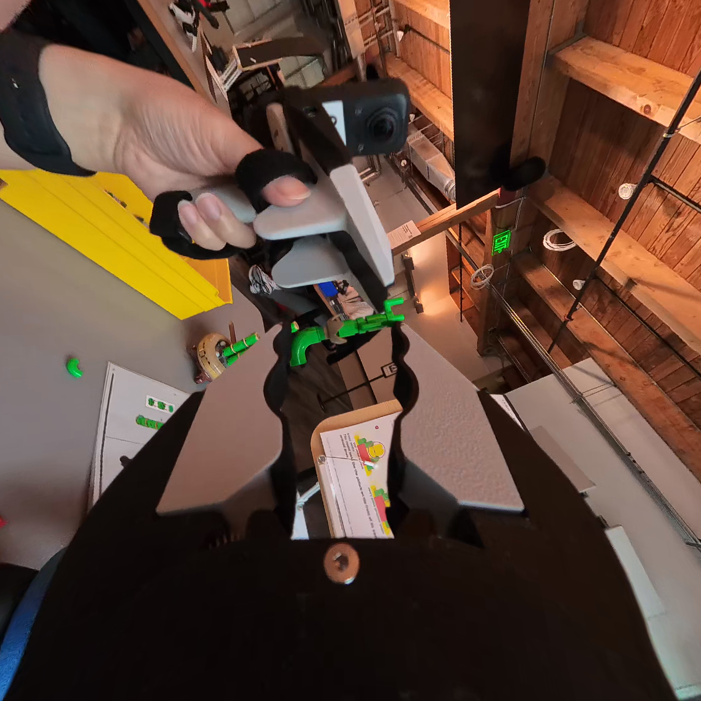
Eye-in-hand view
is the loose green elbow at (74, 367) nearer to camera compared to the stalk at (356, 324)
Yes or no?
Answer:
no
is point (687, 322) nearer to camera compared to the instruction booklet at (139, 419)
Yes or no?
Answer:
no
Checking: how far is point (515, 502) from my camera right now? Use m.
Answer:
0.063 m
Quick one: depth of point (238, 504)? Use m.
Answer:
0.064 m
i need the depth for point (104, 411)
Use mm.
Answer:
342 mm
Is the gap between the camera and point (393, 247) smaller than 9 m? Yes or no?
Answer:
yes
